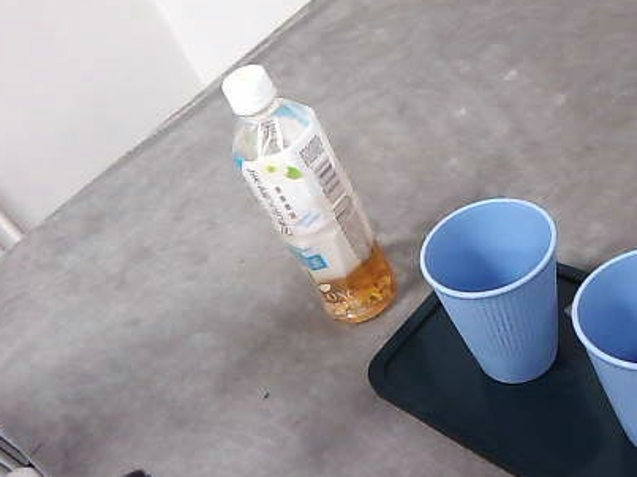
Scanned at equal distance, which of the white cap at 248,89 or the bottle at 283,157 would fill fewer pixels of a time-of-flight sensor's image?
the white cap
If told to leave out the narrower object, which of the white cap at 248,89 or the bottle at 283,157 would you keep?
the bottle
